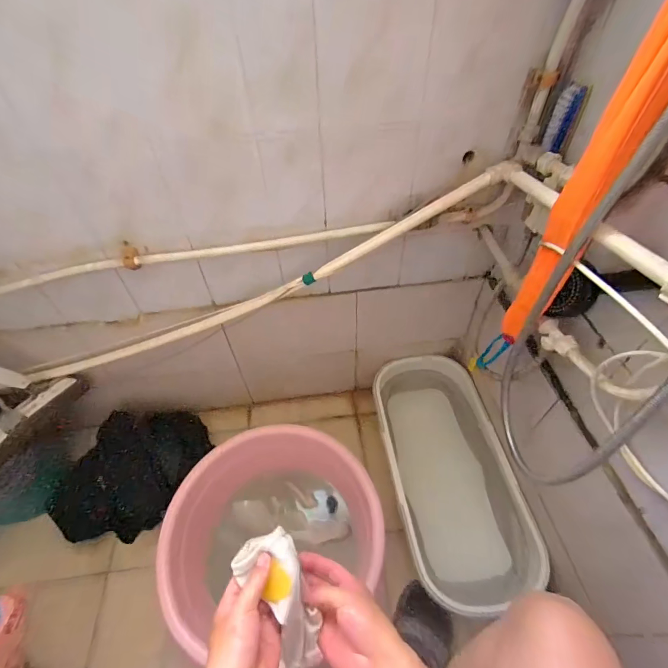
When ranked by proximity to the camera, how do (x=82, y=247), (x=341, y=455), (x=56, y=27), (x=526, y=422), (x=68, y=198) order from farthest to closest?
(x=341, y=455)
(x=526, y=422)
(x=82, y=247)
(x=68, y=198)
(x=56, y=27)

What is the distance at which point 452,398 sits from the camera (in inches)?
36.33

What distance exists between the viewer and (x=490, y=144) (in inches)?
22.50

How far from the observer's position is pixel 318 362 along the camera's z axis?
1005mm

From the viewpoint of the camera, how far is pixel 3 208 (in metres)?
0.56

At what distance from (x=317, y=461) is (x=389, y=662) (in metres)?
0.50

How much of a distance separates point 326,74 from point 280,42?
6.6 centimetres

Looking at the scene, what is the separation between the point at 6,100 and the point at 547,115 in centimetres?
72.0

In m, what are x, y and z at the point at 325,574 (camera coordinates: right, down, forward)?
(-0.011, 0.298, 0.447)

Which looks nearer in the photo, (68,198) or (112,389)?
(68,198)

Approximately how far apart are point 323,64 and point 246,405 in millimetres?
808

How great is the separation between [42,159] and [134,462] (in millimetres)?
696

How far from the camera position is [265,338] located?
970 mm

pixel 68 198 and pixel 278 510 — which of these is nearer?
pixel 68 198

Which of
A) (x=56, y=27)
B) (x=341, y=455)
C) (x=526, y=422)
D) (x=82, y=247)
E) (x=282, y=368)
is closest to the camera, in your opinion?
(x=56, y=27)

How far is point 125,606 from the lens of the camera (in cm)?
75.9

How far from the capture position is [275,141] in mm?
537

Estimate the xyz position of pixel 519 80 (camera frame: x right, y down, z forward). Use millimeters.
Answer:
(264, -361, 516)

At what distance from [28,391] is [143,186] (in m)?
0.52

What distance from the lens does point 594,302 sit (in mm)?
522

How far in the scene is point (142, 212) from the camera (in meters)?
0.60

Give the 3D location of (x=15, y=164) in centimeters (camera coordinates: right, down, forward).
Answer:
(-45.4, -24.2, 51.6)

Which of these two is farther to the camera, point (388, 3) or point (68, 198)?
point (68, 198)
